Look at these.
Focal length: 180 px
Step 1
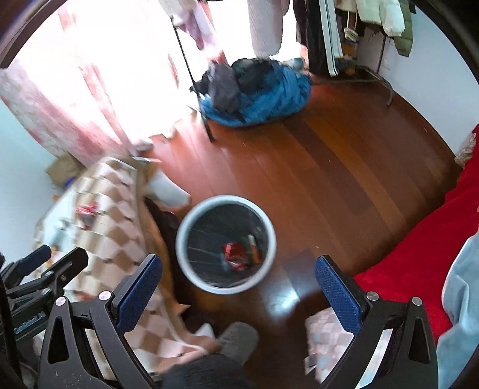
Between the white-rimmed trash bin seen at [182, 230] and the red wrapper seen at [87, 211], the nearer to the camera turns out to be the red wrapper.
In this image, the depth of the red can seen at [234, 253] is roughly 644 mm.
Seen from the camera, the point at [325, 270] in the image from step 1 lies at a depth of 94 mm.
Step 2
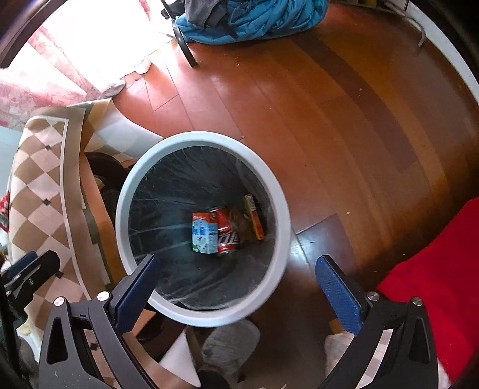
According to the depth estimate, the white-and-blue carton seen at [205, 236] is 381 mm from the camera.
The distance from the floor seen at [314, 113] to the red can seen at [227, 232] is 406 mm.
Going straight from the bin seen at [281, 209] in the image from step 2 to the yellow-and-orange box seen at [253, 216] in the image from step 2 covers 207 mm.
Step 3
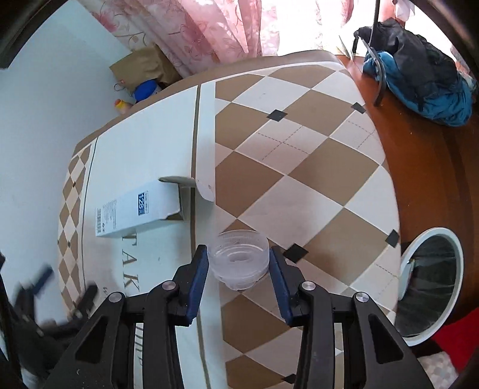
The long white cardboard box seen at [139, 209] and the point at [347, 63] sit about 1035 mm from each other.
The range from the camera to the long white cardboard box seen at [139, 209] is 135 mm.
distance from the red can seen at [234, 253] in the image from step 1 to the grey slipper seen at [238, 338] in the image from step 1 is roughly 313 mm
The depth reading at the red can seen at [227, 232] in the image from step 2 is 416 mm.
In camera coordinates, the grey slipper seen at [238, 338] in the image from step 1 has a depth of 501 mm.
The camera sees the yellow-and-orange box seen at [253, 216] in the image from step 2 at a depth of 393 mm.
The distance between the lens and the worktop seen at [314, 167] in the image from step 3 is 134 mm.
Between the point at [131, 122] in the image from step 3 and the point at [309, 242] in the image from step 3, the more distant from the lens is the point at [131, 122] in the image from step 3.
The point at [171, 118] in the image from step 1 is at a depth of 1060 mm.
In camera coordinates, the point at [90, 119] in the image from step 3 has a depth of 572 mm.
